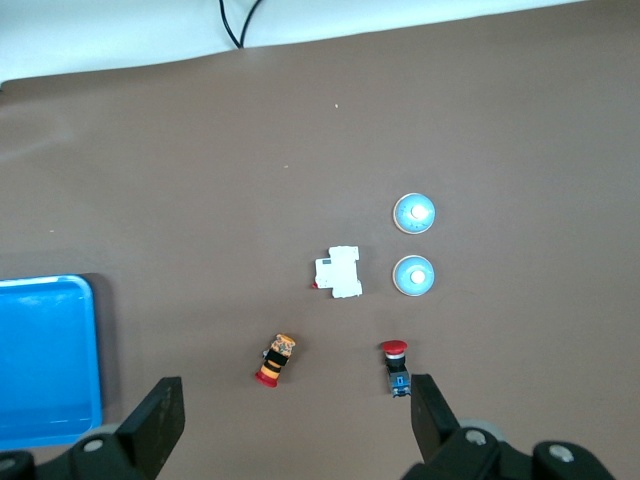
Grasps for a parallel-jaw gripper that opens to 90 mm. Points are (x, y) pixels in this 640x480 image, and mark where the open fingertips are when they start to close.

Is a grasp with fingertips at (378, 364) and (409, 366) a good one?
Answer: Yes

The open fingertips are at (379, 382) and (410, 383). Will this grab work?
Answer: Yes

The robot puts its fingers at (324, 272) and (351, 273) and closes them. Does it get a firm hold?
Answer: No

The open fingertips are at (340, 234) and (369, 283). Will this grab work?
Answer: No

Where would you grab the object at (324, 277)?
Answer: [[309, 272], [362, 269]]

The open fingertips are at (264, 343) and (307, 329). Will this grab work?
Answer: No

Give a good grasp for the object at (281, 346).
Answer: [[258, 348], [292, 364]]

